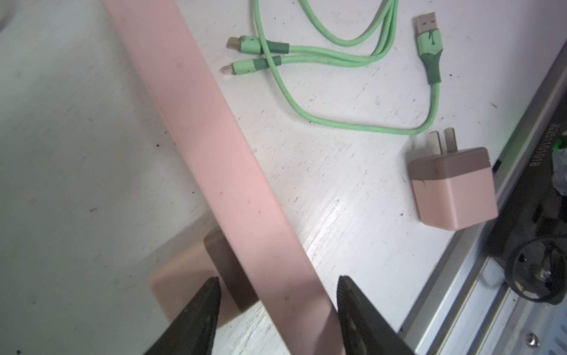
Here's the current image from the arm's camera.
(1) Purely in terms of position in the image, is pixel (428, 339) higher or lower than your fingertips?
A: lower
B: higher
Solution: A
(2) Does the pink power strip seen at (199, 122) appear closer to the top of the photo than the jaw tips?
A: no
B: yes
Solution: B
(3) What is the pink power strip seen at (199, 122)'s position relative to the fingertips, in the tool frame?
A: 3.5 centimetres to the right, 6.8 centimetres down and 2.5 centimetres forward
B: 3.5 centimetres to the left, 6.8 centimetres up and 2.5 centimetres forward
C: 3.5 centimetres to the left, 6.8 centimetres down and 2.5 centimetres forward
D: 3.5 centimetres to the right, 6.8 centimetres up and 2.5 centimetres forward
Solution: B
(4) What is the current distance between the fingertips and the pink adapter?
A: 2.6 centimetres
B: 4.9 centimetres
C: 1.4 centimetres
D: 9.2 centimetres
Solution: B
